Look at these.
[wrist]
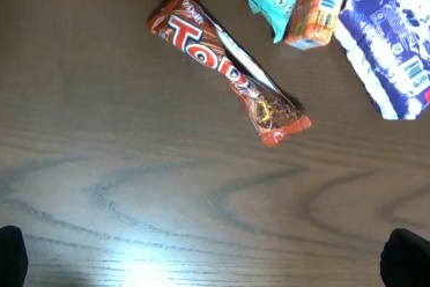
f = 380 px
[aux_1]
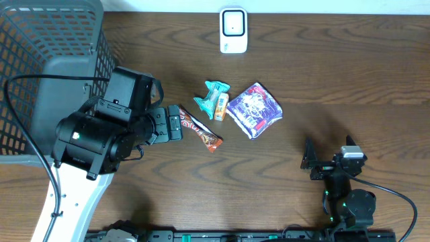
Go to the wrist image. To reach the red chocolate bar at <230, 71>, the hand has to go right.
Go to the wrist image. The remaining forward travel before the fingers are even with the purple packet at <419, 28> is 26 centimetres.
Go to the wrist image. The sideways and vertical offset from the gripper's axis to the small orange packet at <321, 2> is 10 centimetres right and 2 centimetres up.
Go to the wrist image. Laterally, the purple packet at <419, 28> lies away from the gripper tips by 19 centimetres right.
